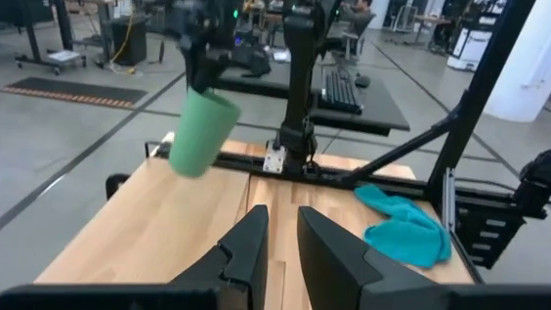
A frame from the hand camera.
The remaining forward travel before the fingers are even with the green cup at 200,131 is 354 millimeters.
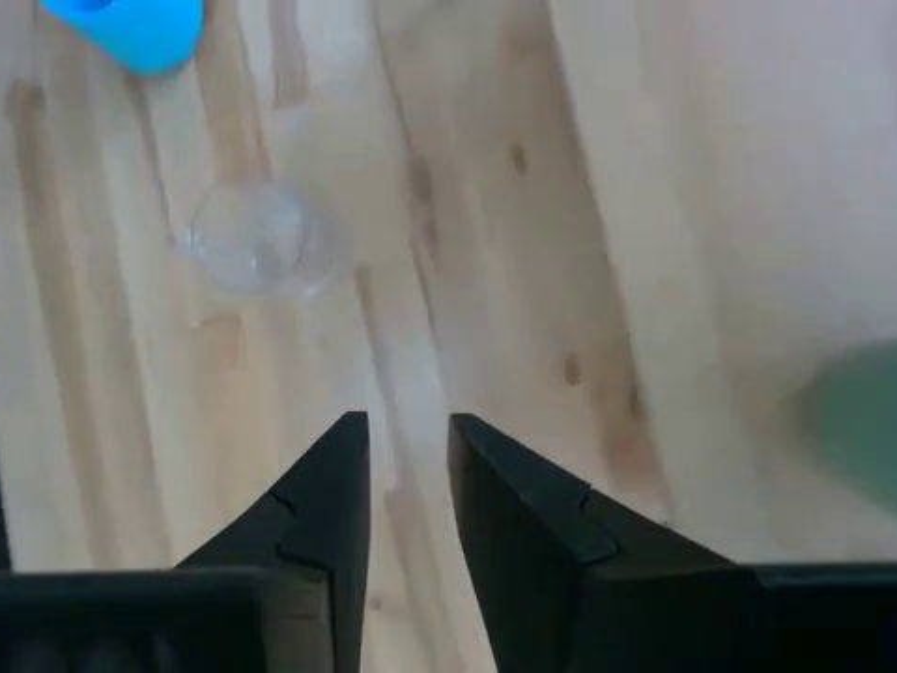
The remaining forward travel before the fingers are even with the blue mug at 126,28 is 363 millimeters.
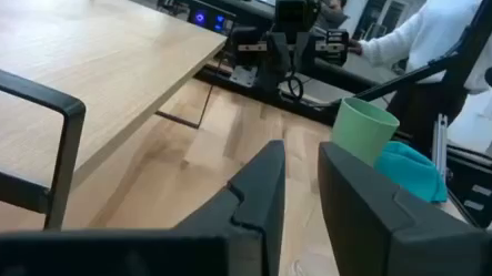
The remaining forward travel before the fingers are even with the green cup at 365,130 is 367 millimeters.
